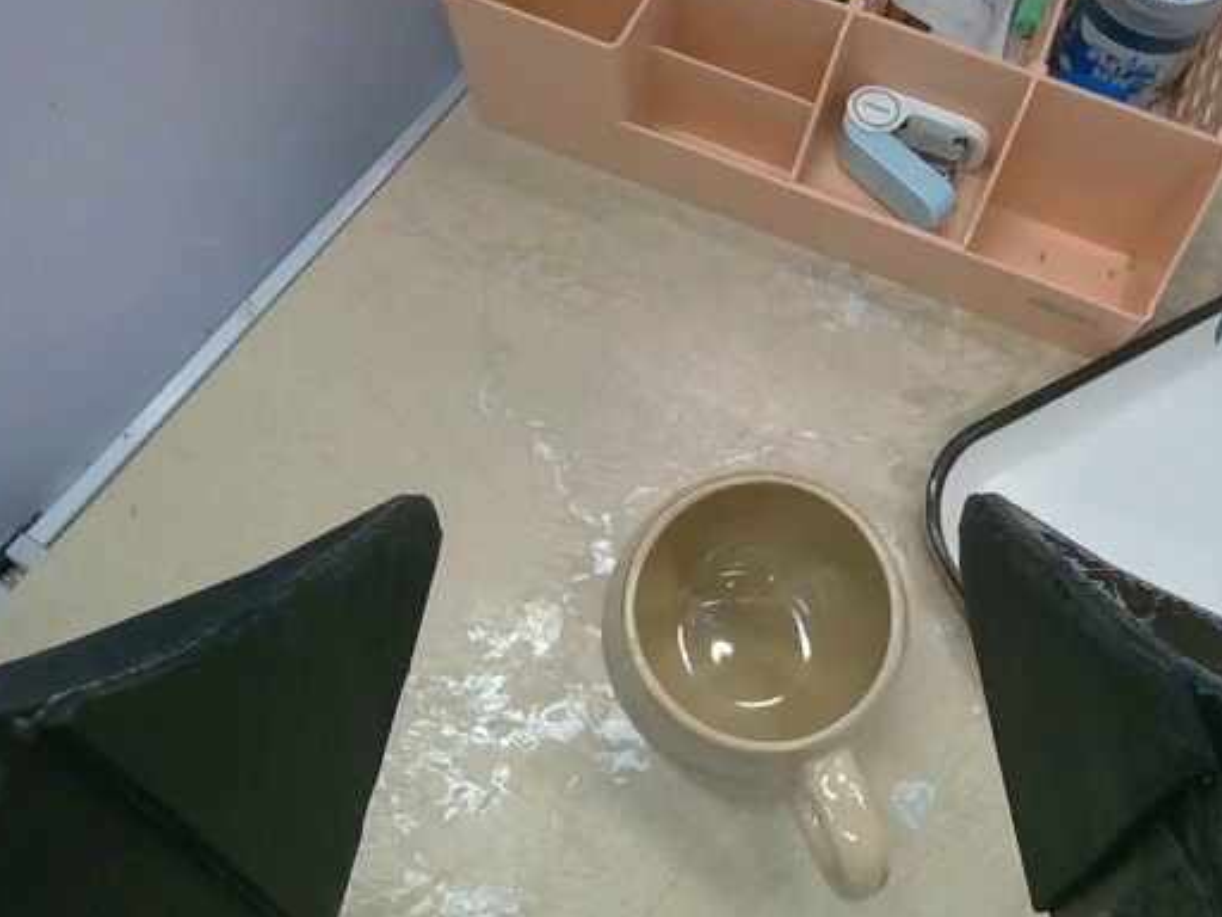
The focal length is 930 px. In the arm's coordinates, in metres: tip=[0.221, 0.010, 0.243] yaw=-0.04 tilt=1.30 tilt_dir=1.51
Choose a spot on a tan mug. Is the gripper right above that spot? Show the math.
Tan mug: at (753, 614)
Where the gripper would land: (689, 688)
Offset right in the picture: about 0.024 m
Offset up in the picture: about 0.028 m
Picture right, in the arm's axes = (cos(yaw), sin(yaw)) = (cos(-0.04), sin(-0.04)) = (0.999, -0.040)
Picture up, in the arm's axes = (-sin(yaw), cos(yaw)) = (0.040, 0.999)
Move = offset right * picture right + offset up * picture up = 0.024 * (0.999, -0.040) + 0.028 * (0.040, 0.999) = (0.025, 0.027) m
Goal = tip + move = (0.221, 0.010) + (0.025, 0.027) = (0.246, 0.037) m
Distance to move = sqrt(0.025^2 + 0.027^2) = 0.037 m
Lined up (within 0.02 m)? 0.037 >= 0.02, so no
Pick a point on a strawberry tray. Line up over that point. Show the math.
Strawberry tray: at (1189, 457)
Where the gripper would land: (689, 688)
Offset right in the picture: about 0.215 m
Offset up in the picture: about 0.097 m
Picture right, in the arm's axes = (cos(yaw), sin(yaw)) = (cos(-0.04), sin(-0.04)) = (0.999, -0.040)
Picture up, in the arm's axes = (-sin(yaw), cos(yaw)) = (0.040, 0.999)
Move = offset right * picture right + offset up * picture up = 0.215 * (0.999, -0.040) + 0.097 * (0.040, 0.999) = (0.219, 0.088) m
Goal = tip + move = (0.221, 0.010) + (0.219, 0.088) = (0.440, 0.098) m
Distance to move = sqrt(0.219^2 + 0.088^2) = 0.236 m
Lined up to begin with (within 0.02 m)? 0.236 >= 0.02, so no
